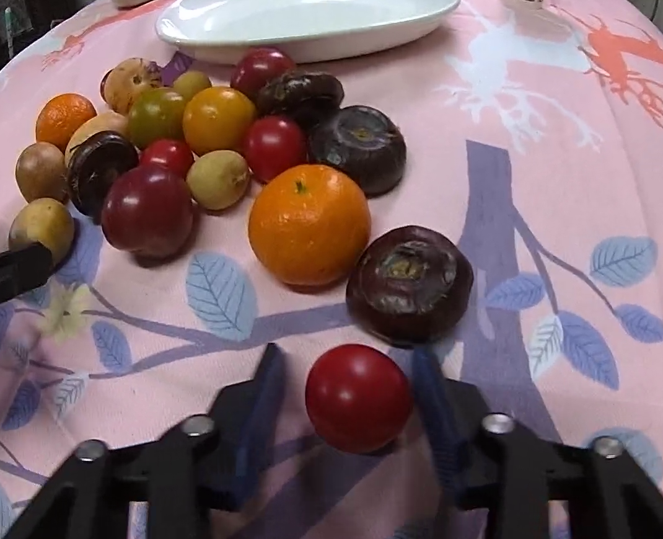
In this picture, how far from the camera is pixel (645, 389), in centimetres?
It's about 10.4 cm away.
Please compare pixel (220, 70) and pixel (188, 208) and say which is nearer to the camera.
That would be pixel (188, 208).
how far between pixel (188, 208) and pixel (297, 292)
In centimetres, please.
roughly 5.8 cm
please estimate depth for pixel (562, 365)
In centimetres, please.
It's about 11.7 cm away.
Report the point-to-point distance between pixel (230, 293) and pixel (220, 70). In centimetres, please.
Roughly 18.0 cm.
